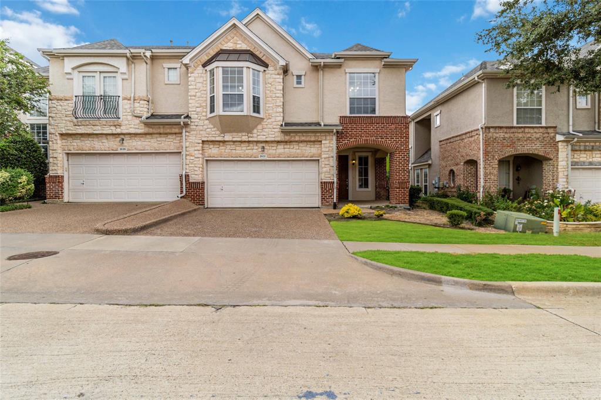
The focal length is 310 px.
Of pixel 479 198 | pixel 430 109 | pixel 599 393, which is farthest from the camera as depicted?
pixel 430 109

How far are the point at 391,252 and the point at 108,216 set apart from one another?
9970 millimetres

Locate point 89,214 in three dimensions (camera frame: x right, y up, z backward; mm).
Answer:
(-7927, -562, -11719)

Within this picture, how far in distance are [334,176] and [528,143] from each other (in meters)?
9.62

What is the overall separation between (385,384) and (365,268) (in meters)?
3.65

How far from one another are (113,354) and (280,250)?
183 inches

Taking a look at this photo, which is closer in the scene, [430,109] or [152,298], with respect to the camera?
[152,298]

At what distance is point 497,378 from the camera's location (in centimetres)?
277

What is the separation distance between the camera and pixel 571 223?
10.7m

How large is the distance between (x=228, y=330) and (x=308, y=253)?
3880mm

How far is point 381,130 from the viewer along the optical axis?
608 inches

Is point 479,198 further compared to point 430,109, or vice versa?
point 430,109

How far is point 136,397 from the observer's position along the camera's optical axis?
246 centimetres

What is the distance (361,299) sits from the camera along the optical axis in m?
4.69

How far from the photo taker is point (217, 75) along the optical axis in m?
14.2

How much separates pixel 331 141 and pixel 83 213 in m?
11.0

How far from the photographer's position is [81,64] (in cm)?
1516

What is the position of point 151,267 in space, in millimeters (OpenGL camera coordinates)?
(-2903, -1318, -6062)

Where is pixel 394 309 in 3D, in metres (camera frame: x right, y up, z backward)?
(1.31, -1.52, -4.34)

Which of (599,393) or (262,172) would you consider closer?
(599,393)

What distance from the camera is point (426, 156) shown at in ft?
75.4

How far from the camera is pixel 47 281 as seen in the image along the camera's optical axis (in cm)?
523

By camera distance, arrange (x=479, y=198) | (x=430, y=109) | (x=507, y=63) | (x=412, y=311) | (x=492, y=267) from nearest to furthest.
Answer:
(x=412, y=311) → (x=492, y=267) → (x=507, y=63) → (x=479, y=198) → (x=430, y=109)
